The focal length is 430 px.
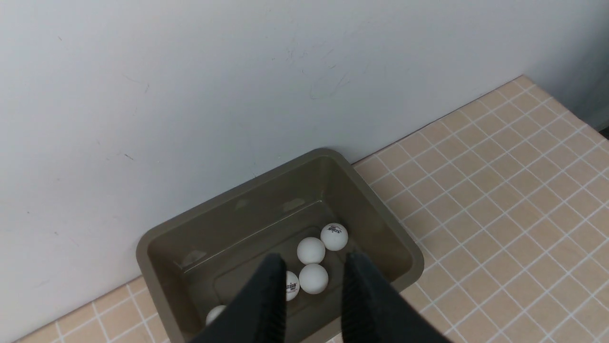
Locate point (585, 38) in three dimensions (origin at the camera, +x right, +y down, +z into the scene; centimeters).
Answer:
(57.9, -28.7, 89.4)

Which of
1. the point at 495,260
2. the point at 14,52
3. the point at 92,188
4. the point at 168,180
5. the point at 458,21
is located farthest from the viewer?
the point at 495,260

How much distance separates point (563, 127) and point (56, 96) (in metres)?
0.784

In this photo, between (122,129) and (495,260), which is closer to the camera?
(122,129)

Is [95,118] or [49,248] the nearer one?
[95,118]

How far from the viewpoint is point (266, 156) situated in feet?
1.865

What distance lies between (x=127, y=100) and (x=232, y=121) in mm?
125

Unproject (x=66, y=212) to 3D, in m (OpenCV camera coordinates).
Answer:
(-0.246, 0.036, 0.444)

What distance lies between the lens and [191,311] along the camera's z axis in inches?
21.93

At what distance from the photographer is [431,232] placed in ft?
2.130

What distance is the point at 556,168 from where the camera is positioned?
0.719m

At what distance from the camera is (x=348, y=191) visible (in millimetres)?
608

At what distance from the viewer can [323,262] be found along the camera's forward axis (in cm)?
61.6

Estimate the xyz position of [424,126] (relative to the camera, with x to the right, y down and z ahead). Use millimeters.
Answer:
(211, -91, 768)

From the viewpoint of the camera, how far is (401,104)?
2.189 ft

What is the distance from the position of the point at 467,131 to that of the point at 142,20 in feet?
1.946

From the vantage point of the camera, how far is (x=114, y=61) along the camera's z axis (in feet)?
1.150

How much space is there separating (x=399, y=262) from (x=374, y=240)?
5.2 centimetres

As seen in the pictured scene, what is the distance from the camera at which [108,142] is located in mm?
408

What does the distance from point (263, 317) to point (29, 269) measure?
499 mm

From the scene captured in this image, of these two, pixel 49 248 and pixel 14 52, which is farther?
pixel 49 248

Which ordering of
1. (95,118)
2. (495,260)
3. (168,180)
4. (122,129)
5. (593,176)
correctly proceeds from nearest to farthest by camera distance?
(95,118) < (122,129) < (168,180) < (495,260) < (593,176)

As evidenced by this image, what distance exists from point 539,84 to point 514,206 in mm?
403
